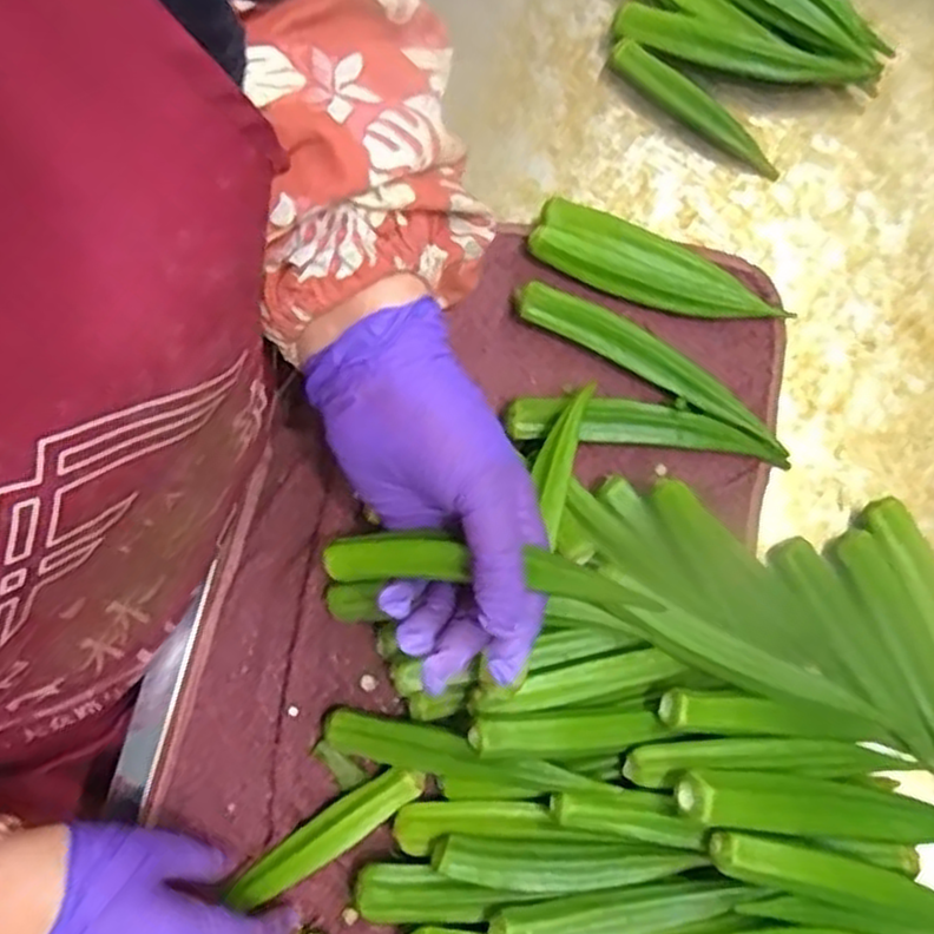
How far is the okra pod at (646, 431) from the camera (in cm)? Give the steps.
Opposite edges: (506, 429), (785, 458)
Actual size ~ 15.2 cm
Size in pixels = sqrt((785 - 506)**2 + (458 - 429)**2) = 281 px
Focal length ~ 870 px
Depth = focal length * actual size / size in pixels = 870 * 15.2 / 281 = 47.1 cm
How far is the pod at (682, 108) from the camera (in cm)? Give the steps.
Opposite edges: (610, 48), (777, 173)
Actual size ~ 12.4 cm
Size in pixels = sqrt((777 - 610)**2 + (173 - 48)**2) = 209 px
Depth = focal length * actual size / size in pixels = 870 * 12.4 / 209 = 51.6 cm
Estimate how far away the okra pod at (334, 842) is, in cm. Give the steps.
Opposite edges: (233, 906), (416, 773)
Actual size ~ 10.9 cm
Size in pixels = sqrt((416 - 233)**2 + (906 - 773)**2) = 226 px
Depth = focal length * actual size / size in pixels = 870 * 10.9 / 226 = 42.0 cm
